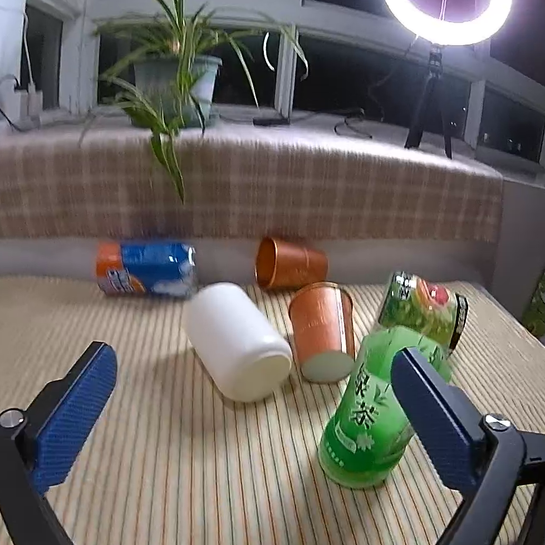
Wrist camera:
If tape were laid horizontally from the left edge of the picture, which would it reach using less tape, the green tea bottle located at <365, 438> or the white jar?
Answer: The white jar
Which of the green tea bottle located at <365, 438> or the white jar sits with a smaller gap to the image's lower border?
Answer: The green tea bottle
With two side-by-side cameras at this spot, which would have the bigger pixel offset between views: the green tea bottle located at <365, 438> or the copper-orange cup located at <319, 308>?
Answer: The green tea bottle
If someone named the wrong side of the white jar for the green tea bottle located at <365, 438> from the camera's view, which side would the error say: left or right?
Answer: Left
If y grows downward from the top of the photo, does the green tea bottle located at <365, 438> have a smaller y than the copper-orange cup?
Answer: No
